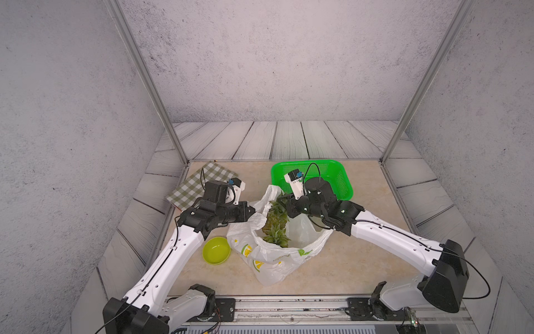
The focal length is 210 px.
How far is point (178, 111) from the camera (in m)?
1.028
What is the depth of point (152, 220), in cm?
93.6
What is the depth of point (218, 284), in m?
0.812
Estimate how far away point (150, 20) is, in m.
0.753
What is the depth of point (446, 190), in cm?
83.0
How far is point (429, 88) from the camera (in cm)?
91.2
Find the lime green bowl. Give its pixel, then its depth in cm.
(216, 251), 86.3 cm
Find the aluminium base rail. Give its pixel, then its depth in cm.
(360, 308), 74.4 cm
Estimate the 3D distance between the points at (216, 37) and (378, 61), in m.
0.656
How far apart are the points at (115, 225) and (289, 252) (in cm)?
60.2
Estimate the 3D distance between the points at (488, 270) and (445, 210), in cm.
23.2
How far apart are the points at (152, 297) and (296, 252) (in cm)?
41.1
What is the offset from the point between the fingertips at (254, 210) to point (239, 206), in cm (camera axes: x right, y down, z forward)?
-4.2, -2.8, -9.0
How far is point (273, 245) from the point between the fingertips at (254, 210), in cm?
14.6
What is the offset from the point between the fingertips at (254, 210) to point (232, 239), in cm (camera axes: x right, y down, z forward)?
-8.9, 11.7, 3.9
